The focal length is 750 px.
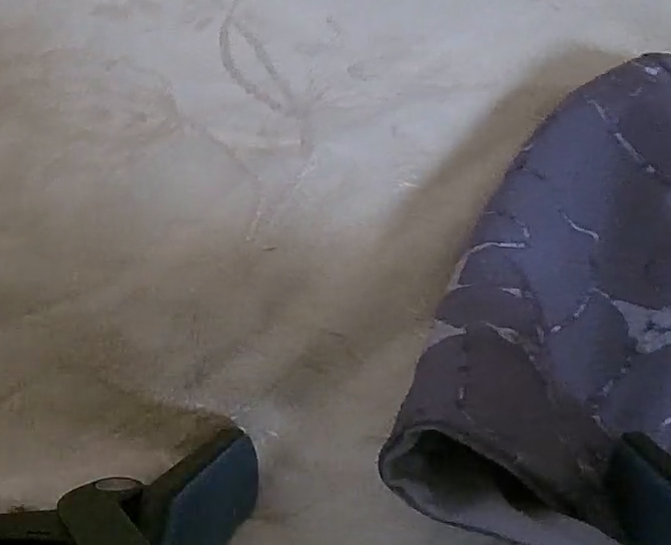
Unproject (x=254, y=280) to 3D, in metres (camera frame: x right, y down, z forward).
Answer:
(-0.016, 0.001, 0.153)

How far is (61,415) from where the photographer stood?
122 millimetres

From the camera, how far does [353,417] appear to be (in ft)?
0.45

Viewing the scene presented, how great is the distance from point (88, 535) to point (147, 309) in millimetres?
63

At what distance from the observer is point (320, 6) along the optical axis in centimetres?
23.9

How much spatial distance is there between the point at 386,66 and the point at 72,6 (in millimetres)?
97

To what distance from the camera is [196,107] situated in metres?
0.18

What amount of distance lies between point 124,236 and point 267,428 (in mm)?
50

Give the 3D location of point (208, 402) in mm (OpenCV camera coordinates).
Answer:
(-23, 23, 132)

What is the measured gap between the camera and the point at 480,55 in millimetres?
242

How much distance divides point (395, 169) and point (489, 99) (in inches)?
2.13

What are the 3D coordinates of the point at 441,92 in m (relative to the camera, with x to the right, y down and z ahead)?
(0.031, -0.054, 0.218)

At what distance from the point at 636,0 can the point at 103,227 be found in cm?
29.3

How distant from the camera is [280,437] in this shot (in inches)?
5.19

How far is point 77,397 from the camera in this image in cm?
12.6

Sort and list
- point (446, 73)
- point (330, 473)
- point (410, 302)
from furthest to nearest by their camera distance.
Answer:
1. point (446, 73)
2. point (410, 302)
3. point (330, 473)

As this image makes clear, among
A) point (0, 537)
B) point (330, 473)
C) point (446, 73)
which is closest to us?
point (0, 537)

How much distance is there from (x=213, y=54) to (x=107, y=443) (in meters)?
0.12

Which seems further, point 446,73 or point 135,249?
point 446,73

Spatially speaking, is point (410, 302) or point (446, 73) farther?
point (446, 73)

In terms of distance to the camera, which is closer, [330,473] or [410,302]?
[330,473]

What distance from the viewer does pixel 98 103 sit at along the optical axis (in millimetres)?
176

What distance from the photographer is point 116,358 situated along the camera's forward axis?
0.13 m
